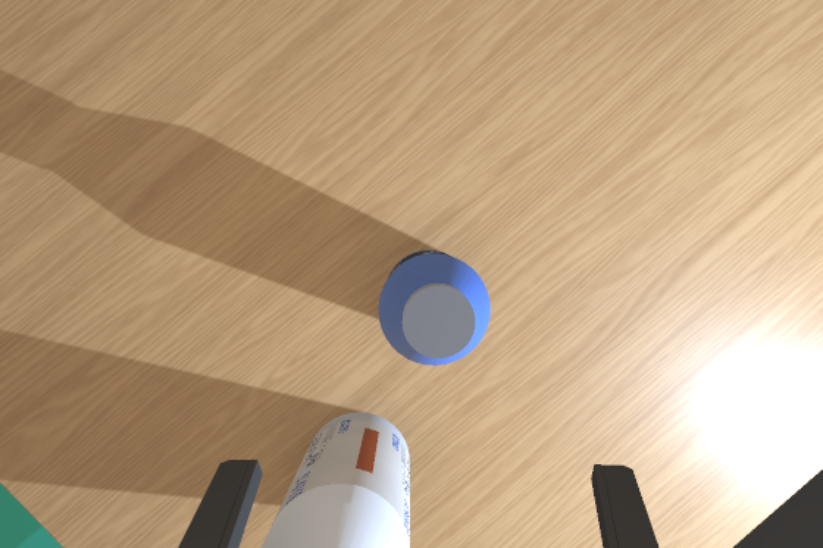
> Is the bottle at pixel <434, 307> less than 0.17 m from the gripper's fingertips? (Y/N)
Y
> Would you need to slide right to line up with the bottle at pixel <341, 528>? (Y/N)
N
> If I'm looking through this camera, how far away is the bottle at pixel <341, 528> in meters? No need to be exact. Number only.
0.24
